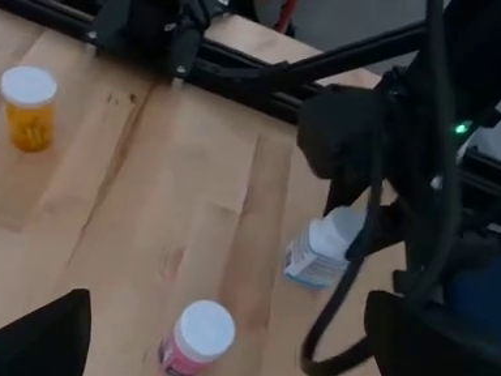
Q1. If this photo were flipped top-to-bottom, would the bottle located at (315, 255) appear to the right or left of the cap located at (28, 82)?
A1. right

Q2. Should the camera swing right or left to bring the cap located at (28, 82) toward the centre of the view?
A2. left

